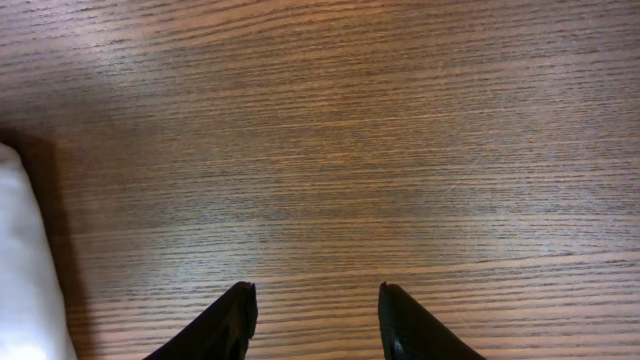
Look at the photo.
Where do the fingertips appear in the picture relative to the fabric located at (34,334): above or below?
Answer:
Above.
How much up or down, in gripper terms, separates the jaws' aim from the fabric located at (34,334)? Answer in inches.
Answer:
down: 3.1
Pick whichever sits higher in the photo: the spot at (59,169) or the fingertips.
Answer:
The spot at (59,169).
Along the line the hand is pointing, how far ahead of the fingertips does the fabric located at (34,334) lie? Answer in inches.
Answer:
2.0
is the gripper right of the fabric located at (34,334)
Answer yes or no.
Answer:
Yes.
